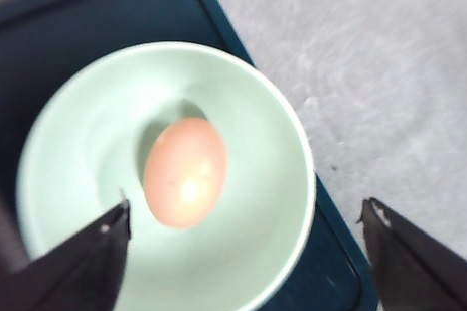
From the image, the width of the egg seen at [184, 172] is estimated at 4.4cm.
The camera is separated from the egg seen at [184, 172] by 25.5cm.
